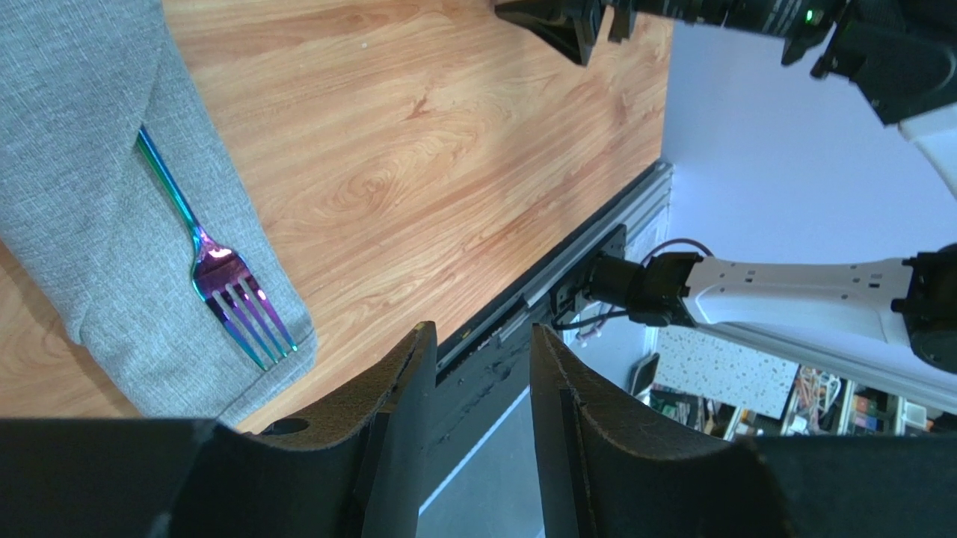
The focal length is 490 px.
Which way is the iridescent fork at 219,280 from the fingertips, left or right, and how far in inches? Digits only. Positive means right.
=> -5.2
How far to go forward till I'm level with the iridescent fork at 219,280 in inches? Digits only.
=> 2.7
